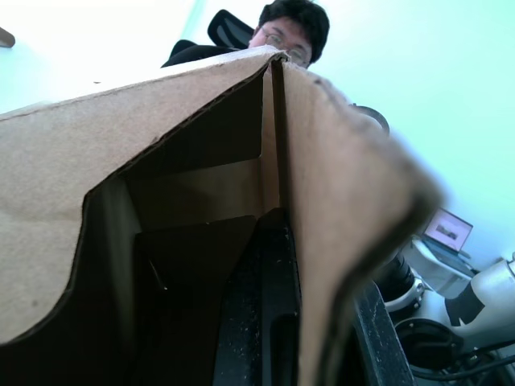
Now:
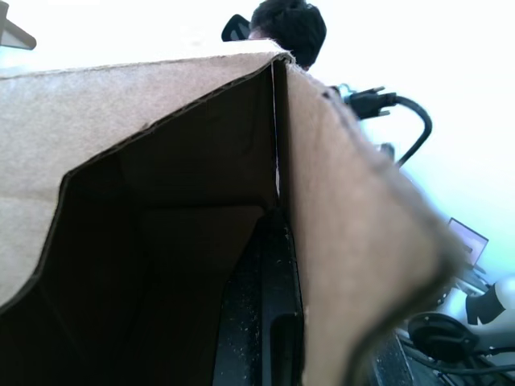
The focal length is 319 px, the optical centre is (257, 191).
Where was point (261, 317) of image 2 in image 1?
on the gripper
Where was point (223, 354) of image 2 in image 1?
on the gripper
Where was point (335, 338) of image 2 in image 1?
on the gripper
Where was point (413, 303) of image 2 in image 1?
on the gripper
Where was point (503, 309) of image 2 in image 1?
[482, 305]
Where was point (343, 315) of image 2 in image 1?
on the gripper
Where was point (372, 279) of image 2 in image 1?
on the gripper
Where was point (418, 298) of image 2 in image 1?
on the gripper
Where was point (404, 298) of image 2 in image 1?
on the gripper
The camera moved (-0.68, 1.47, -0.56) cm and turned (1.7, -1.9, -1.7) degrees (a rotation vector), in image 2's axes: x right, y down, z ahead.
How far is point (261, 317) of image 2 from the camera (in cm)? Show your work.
In image 1: it moves with the camera, so can't triangulate
Estimated depth ≈ 6.0 cm
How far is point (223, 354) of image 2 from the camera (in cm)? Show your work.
In image 1: it moves with the camera, so can't triangulate
Estimated depth ≈ 5.7 cm
